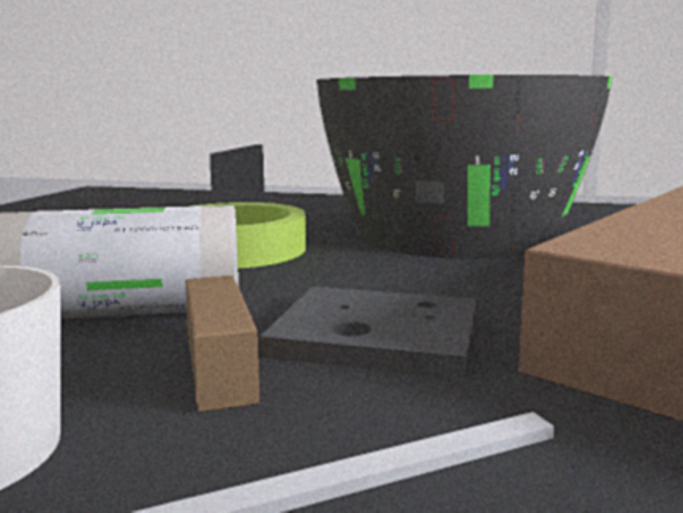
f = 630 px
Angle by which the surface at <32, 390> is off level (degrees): 85
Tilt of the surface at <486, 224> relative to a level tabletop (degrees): 71
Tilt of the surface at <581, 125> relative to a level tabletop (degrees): 79
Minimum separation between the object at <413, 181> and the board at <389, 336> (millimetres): 97
